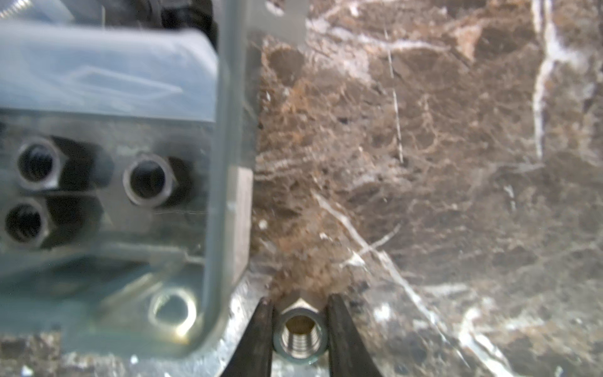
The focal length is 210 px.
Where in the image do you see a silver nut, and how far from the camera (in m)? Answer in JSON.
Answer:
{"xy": [300, 333], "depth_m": 0.097}

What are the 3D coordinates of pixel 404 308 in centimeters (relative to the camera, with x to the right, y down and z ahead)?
(4.8, 5.3, 9.9)

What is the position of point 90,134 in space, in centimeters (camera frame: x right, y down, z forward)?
(-9.7, -2.2, 9.7)

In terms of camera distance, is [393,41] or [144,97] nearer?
[144,97]

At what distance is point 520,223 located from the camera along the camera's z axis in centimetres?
9.9

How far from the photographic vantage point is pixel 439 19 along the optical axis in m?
0.098

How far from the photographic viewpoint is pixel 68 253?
98 millimetres

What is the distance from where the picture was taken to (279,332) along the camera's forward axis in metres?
0.088

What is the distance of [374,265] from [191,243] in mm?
86

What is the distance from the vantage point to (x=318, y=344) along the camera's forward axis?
90mm

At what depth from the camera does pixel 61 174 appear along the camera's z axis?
0.281ft

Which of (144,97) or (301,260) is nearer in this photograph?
(144,97)

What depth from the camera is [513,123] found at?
98 millimetres

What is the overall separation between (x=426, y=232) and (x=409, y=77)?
68 millimetres

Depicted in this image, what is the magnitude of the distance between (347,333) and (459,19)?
135 mm

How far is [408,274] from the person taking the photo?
0.099 metres

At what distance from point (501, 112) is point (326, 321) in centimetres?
12.0
